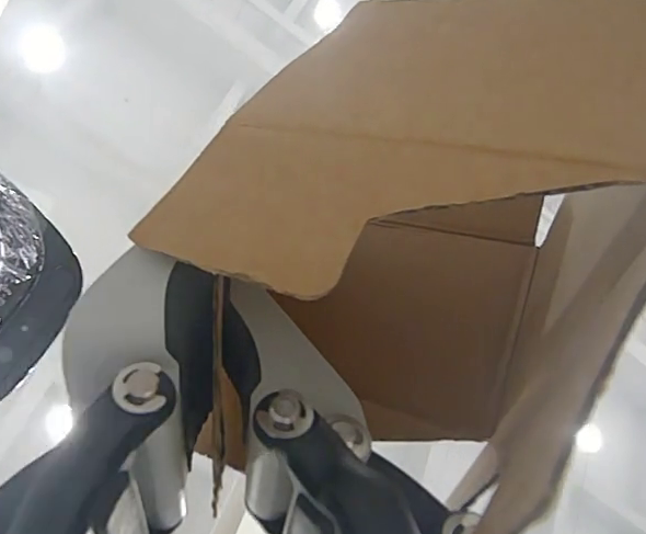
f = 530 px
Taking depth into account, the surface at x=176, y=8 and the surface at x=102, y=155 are 2.30 m apart.
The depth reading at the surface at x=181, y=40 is 6.66 m.
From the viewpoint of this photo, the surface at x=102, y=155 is 5.95 m away.
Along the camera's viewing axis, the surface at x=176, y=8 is 6.66 m out.
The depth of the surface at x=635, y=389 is 7.90 m.
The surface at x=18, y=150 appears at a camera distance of 5.48 m.
